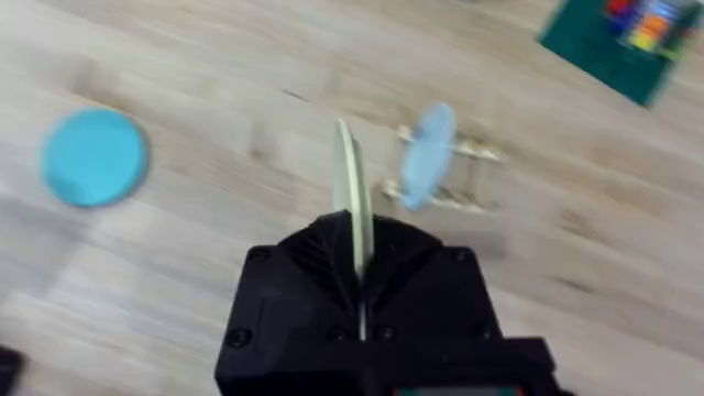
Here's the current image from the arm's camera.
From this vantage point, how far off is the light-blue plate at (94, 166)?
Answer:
about 46.2cm
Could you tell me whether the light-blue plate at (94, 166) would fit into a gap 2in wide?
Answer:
nope
